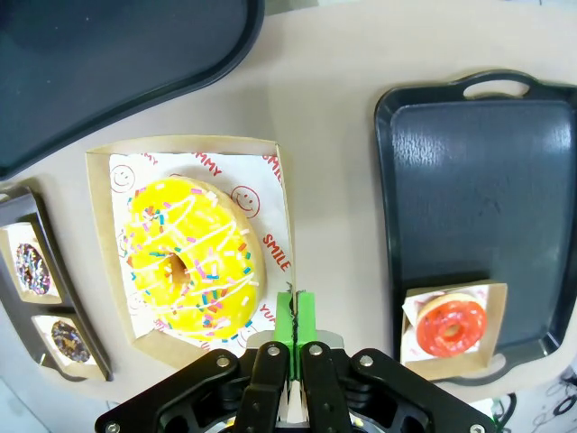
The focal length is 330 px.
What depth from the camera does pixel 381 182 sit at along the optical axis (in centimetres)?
32.8

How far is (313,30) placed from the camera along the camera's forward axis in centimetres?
29.6

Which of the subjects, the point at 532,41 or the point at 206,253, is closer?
the point at 206,253

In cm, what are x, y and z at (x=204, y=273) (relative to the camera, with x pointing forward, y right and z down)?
(15.7, -4.2, 2.4)

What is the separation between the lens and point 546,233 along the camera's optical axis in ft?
1.075

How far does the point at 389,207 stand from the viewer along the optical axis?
1.109ft

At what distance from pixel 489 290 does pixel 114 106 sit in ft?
1.675

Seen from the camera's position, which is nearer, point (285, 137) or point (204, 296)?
point (204, 296)

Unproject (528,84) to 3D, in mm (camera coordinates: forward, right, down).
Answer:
(258, 254, -148)

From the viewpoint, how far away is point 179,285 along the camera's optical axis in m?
0.165

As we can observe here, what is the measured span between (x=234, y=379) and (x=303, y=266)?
0.981 feet

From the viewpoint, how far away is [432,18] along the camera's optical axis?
0.893 ft

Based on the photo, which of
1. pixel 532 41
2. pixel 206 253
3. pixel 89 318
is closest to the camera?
pixel 206 253

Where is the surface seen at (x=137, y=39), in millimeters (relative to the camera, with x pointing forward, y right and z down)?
(316, -181, -220)

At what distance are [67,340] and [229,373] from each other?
0.563m

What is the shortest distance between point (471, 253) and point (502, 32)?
264mm

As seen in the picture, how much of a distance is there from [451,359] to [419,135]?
0.981ft

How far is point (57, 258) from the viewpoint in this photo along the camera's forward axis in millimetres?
425

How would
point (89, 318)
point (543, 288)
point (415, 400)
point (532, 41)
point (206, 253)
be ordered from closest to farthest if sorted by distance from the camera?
1. point (415, 400)
2. point (206, 253)
3. point (532, 41)
4. point (543, 288)
5. point (89, 318)

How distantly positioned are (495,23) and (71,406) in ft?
11.259

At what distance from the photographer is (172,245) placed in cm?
15.6

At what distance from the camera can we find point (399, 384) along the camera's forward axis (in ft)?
0.280

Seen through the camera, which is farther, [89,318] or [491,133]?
[89,318]
